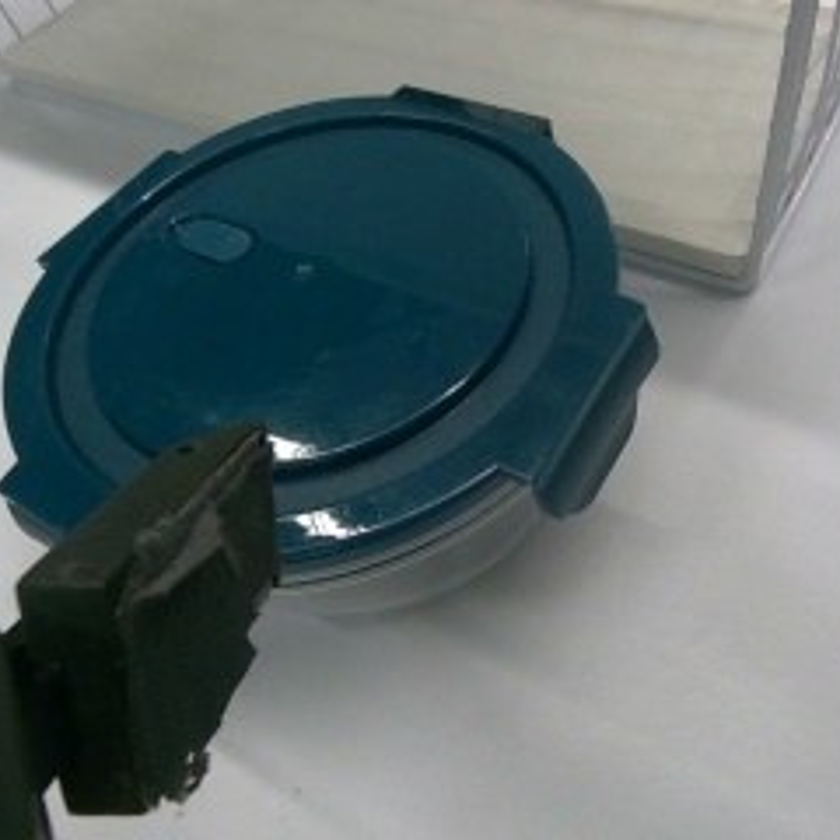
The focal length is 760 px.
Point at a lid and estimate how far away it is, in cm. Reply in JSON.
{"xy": [337, 281], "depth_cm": 17.8}
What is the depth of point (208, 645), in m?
0.076
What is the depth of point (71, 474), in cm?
15.9
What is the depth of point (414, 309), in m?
0.170
